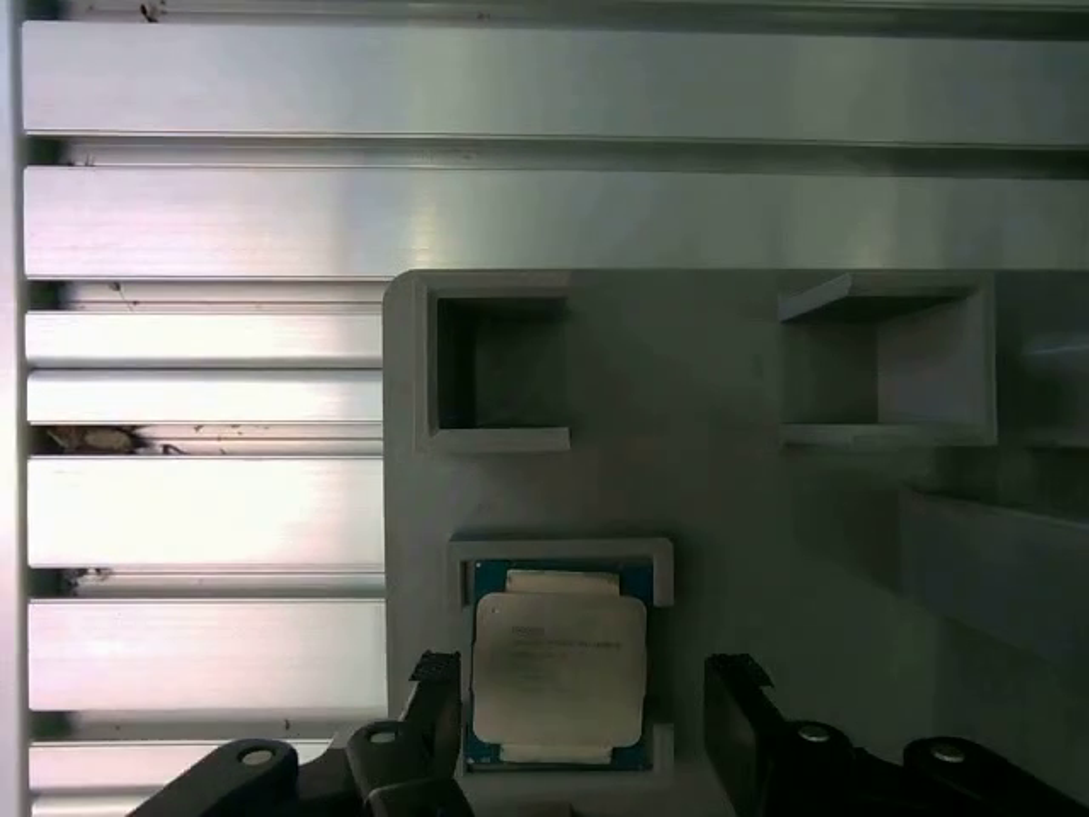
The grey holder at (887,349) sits 0.178 m from the camera.
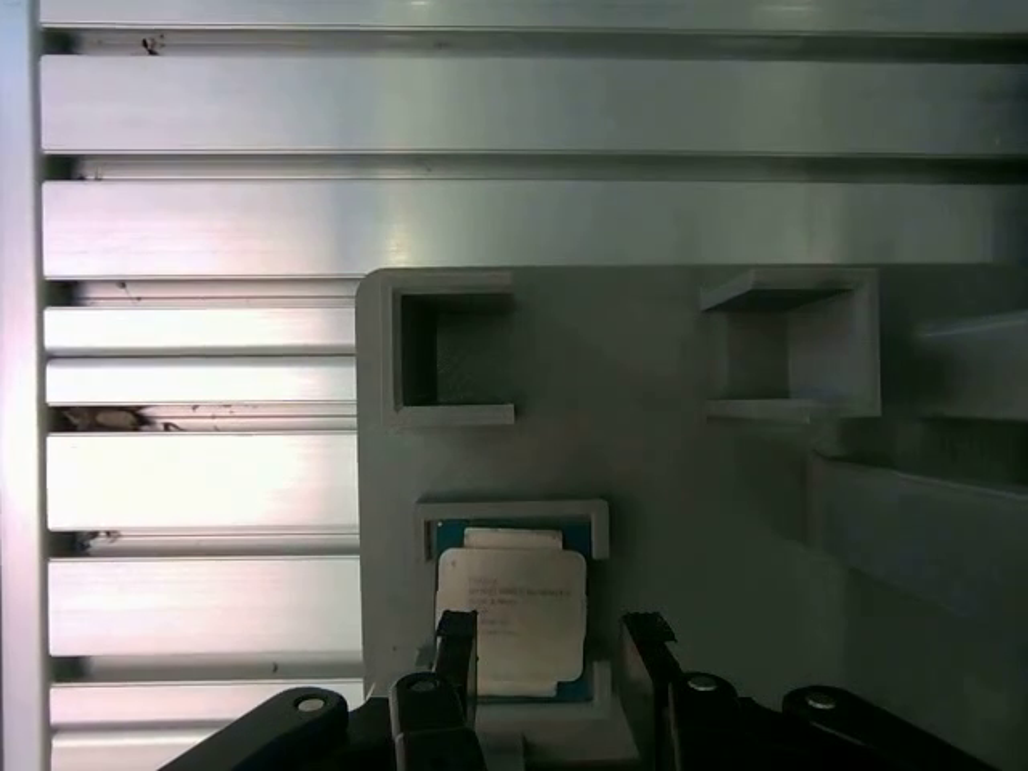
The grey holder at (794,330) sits 0.194 m from the camera.
